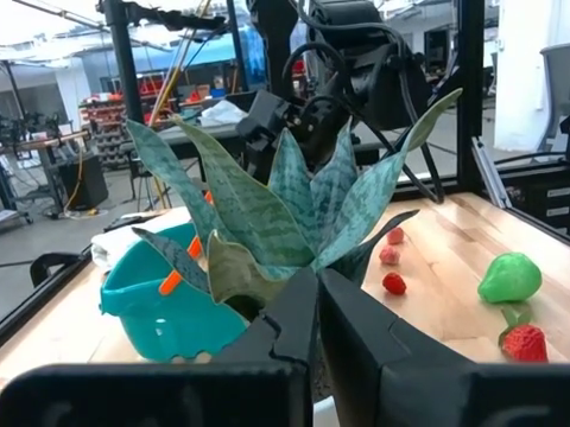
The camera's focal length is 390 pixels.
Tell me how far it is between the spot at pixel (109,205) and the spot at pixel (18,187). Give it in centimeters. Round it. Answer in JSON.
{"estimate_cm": 112}
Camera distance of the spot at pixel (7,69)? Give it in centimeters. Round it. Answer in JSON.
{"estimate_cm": 412}
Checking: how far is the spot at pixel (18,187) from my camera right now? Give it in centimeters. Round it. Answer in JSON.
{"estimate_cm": 416}
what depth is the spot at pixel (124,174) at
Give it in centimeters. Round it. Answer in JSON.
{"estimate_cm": 469}
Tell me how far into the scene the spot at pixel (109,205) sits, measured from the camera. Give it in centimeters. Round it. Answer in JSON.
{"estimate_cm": 401}
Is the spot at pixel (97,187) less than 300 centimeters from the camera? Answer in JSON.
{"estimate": false}
